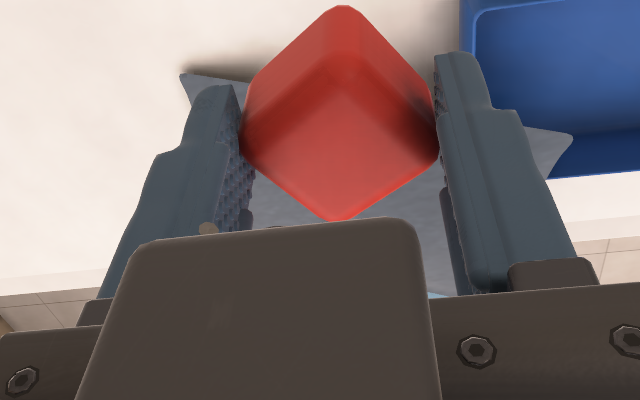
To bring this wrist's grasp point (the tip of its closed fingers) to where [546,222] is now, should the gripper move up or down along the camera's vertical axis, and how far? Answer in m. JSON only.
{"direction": "down", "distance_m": 0.029}

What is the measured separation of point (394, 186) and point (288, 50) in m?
0.048

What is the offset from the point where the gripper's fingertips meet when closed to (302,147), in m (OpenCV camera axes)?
(-0.010, 0.011, -0.014)

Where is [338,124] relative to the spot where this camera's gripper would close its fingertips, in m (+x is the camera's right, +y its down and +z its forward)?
(-0.001, 0.006, -0.020)

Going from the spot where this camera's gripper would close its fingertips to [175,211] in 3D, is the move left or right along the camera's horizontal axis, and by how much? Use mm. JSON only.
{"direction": "left", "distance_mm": 35}

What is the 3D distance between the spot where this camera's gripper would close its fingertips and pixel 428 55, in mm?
327

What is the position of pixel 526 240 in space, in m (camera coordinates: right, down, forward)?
(0.034, 0.007, 0.091)

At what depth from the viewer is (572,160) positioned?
0.475 m

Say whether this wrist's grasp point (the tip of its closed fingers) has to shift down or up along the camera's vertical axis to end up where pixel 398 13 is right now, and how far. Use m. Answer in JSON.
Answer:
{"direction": "up", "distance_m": 0.122}

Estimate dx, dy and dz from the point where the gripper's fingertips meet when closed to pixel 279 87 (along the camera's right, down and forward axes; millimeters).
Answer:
(-16, -4, -14)

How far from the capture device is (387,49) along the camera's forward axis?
15.1cm

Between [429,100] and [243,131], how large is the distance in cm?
5.3

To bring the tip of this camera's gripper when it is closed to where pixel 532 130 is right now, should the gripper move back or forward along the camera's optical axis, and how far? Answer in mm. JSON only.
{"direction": "forward", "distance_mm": 257}

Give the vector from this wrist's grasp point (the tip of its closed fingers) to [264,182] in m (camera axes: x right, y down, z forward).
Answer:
(-0.058, 0.008, 0.364)

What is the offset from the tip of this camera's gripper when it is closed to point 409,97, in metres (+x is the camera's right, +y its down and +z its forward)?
(0.018, -0.002, -0.013)

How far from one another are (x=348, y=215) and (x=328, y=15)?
0.055 m

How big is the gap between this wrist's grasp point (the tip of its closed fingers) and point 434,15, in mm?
315

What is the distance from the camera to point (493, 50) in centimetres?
44.9

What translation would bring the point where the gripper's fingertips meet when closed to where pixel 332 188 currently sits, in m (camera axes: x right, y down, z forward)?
(-0.002, 0.022, -0.005)

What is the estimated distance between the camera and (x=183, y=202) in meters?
0.115
